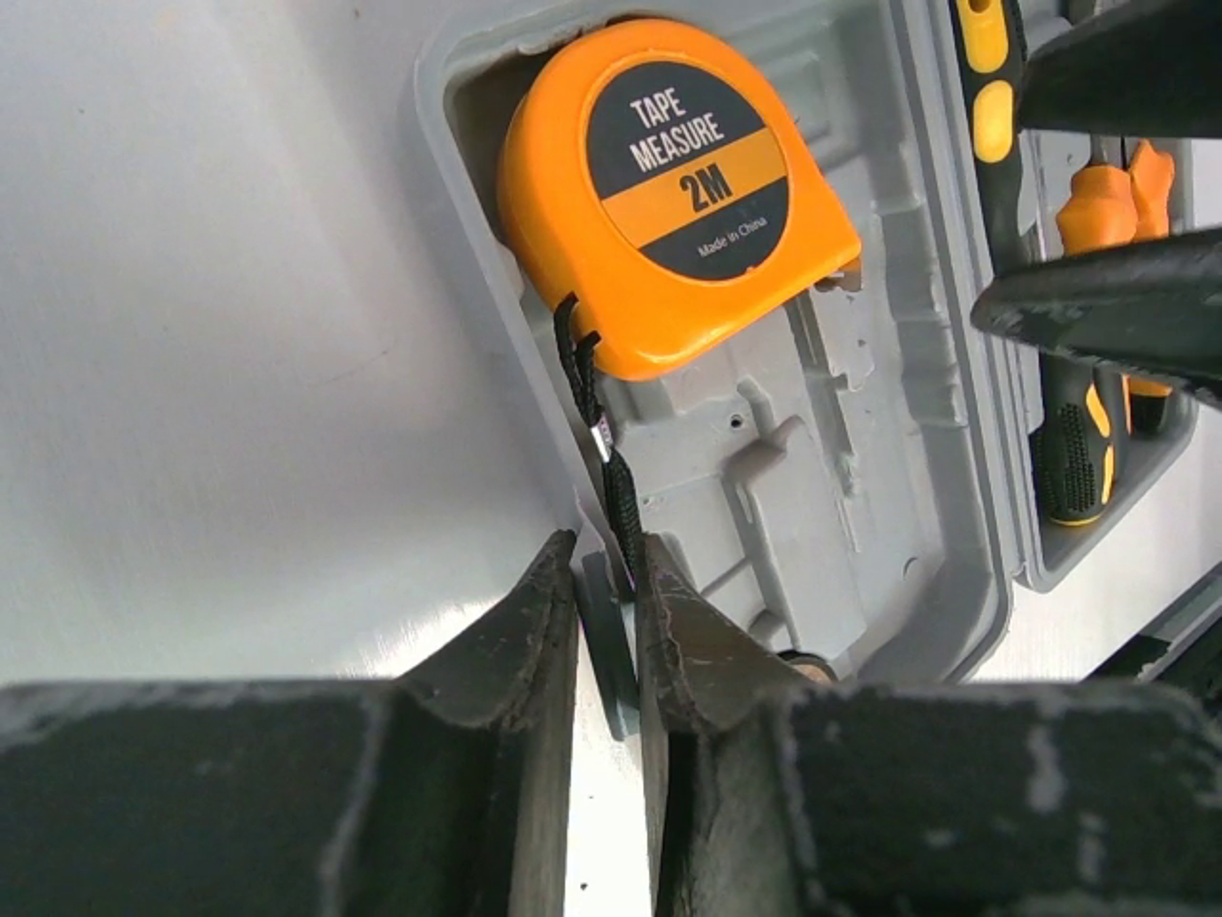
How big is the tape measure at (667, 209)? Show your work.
Real size ≈ 5.5 cm
Opposite edges: (569, 44), (739, 330)
Apparent size = √((739 − 569)² + (330 − 44)²) = 333 px
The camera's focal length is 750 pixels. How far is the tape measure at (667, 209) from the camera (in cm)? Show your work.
Depth = focal length × real size / apparent size = 750 × 5.5 / 333 = 12.4 cm
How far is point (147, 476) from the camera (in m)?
0.121
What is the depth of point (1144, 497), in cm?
32.3
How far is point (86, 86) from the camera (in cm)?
11.0
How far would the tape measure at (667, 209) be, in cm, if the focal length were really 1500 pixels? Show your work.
Depth = focal length × real size / apparent size = 1500 × 5.5 / 333 = 24.8 cm
